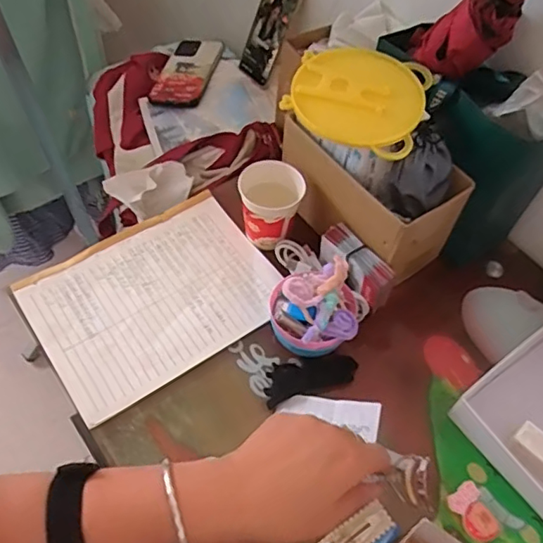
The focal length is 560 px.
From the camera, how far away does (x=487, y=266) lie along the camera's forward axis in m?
0.671

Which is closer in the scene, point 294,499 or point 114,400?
point 294,499

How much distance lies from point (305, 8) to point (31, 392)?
98.1cm

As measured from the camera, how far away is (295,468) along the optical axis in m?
0.353

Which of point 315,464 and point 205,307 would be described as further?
point 205,307

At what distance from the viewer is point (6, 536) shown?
1.047 ft

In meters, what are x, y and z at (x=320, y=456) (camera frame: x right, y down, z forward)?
(0.032, 0.120, 0.363)

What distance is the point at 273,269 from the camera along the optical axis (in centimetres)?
65.0

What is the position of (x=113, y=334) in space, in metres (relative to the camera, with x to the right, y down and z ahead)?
(-0.165, 0.066, 0.582)

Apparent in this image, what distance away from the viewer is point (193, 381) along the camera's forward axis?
56.9cm

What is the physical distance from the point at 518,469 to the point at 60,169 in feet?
3.128

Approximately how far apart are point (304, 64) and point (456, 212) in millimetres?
218

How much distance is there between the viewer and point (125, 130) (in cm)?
82.2

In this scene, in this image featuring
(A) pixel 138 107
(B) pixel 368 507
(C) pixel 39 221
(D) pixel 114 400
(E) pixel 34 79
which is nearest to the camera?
(B) pixel 368 507

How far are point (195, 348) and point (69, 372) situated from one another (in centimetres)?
12.8

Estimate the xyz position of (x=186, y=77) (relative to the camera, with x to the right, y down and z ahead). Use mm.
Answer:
(-128, -290, 836)

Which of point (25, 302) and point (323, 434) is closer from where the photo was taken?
point (323, 434)

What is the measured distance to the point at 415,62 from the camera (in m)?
0.582

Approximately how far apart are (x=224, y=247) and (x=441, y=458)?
0.328m

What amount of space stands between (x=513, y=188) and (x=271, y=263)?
0.910 feet

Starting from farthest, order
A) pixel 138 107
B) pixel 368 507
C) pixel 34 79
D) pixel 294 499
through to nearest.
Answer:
pixel 34 79 → pixel 138 107 → pixel 368 507 → pixel 294 499

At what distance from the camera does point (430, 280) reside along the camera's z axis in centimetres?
65.2

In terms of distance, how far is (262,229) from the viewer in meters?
0.628
